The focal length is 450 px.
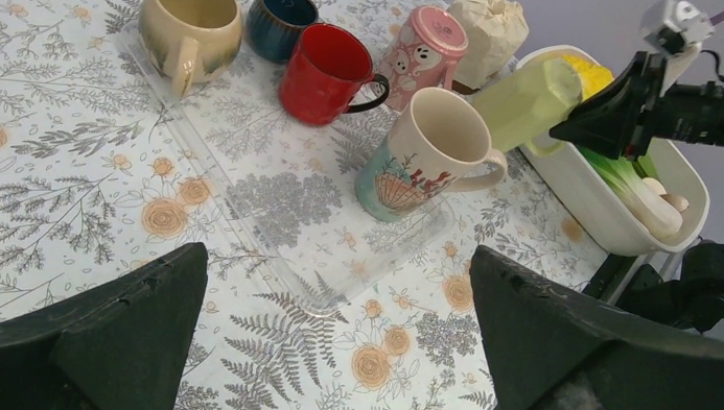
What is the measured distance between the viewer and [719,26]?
724 mm

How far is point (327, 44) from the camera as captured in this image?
1.718 feet

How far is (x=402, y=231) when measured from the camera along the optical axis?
0.527 meters

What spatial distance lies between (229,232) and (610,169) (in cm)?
55.7

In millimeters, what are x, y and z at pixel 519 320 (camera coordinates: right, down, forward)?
(37, 28, 109)

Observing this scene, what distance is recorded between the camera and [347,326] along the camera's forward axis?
438 mm

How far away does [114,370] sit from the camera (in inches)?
3.46

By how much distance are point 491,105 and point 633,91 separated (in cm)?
15.3

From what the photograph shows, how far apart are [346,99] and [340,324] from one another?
0.245 meters

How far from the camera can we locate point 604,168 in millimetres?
674

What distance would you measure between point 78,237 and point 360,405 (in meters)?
0.284

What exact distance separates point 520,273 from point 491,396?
414 mm

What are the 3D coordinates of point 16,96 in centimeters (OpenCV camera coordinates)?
(-31.8, -10.0, 39.3)

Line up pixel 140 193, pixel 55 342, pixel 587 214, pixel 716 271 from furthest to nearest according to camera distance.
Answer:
pixel 587 214, pixel 716 271, pixel 140 193, pixel 55 342

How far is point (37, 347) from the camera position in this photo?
66mm

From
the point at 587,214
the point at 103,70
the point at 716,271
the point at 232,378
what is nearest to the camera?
the point at 232,378

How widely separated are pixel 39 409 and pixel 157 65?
0.452 metres

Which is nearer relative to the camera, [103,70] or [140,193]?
[140,193]

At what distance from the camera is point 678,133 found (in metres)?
0.460

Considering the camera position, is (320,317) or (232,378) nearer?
(232,378)

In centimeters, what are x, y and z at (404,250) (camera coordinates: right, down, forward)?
(4.8, 5.2, 51.4)

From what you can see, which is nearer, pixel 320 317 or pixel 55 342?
pixel 55 342

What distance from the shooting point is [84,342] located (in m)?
0.077
